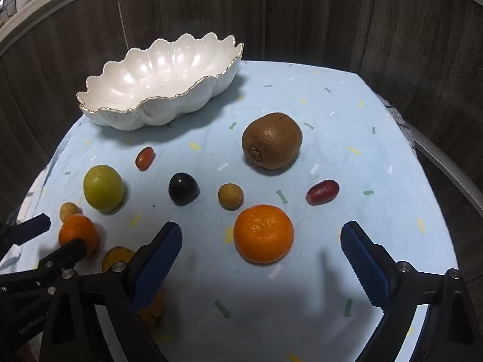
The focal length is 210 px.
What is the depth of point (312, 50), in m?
0.487
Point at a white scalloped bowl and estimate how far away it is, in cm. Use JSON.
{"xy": [140, 117], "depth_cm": 20.3}
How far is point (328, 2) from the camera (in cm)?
35.9
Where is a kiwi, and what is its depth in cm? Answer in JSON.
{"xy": [272, 140], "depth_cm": 18.4}
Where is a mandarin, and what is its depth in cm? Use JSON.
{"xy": [263, 234], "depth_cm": 13.6}
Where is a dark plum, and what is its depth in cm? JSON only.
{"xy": [183, 189], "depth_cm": 17.5}
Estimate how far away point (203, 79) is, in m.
0.206
